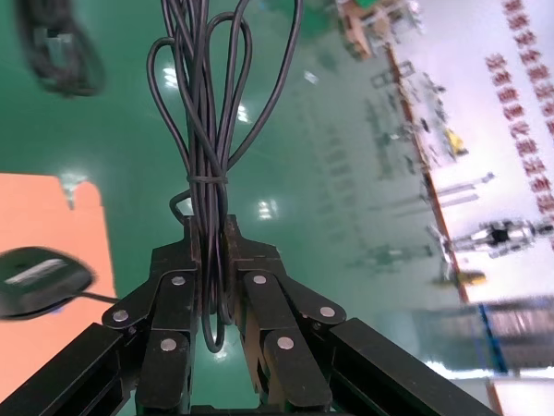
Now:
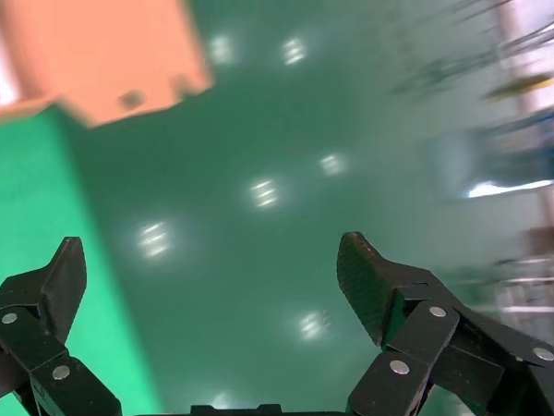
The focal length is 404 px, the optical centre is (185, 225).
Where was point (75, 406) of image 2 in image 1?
on the gripper
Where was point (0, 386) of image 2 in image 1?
on the gripper
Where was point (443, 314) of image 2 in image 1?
on the gripper
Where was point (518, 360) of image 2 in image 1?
on the gripper
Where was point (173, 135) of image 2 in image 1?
hidden
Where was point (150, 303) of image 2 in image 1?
out of view
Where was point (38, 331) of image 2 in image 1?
on the gripper
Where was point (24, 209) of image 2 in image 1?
out of view
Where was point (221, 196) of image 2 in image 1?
out of view
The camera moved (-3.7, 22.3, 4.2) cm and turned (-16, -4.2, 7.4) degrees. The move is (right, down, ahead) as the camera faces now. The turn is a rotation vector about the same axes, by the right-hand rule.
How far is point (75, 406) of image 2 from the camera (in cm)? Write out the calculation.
In image 1: it moves with the camera, so can't triangulate
Estimated depth ≈ 7.3 cm
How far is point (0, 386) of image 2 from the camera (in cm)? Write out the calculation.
In image 1: it moves with the camera, so can't triangulate
Estimated depth ≈ 10.1 cm
